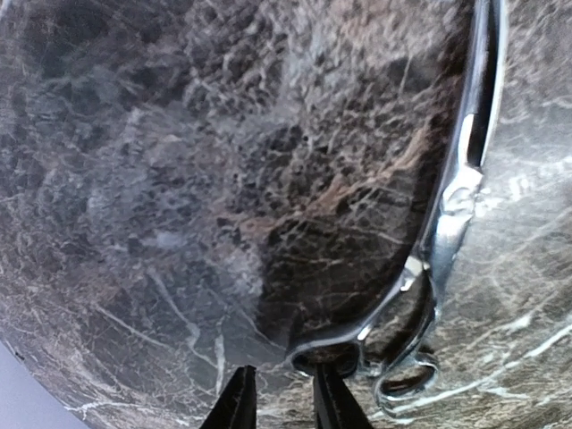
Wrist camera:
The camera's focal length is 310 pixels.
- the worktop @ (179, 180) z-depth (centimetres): 7.8
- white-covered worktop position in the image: Can't see any white-covered worktop.
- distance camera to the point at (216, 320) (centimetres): 9.9
